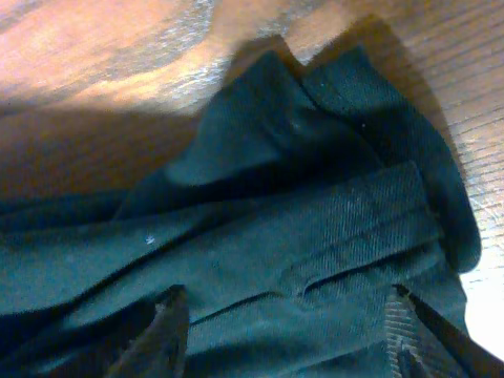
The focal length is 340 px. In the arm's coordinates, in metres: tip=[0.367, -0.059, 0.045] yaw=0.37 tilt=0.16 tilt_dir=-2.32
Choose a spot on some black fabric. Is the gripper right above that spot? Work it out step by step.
Black fabric: at (305, 211)
Where the gripper would land: (295, 264)
Offset right in the image ≈ 0.002 m
Offset up in the image ≈ 0.019 m
Image right, in the arm's axes = (cos(yaw), sin(yaw)) = (cos(0.37), sin(0.37)) = (0.932, 0.362)
Image up, in the arm's axes = (-sin(yaw), cos(yaw)) = (-0.362, 0.932)
Move = offset right × image right + offset up × image up = 0.002 × (0.932, 0.362) + 0.019 × (-0.362, 0.932) = (-0.005, 0.018) m
New position = tip + move = (0.367, -0.059) + (-0.005, 0.018) = (0.362, -0.041) m
Length of the move = √((-0.005)² + 0.018²) = 0.019 m
Lined up (within 0.02 m)? 0.019 < 0.02, so yes
